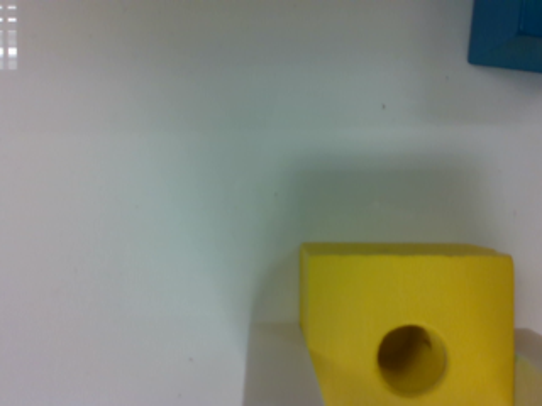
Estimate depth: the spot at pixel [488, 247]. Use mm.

151 mm.

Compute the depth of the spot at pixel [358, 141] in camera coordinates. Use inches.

6.0 in.

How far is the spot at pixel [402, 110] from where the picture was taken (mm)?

151 mm.

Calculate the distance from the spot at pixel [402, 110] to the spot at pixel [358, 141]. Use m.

0.015 m.

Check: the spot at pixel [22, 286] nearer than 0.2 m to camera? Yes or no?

Yes.

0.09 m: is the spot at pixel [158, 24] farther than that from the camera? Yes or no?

Yes.

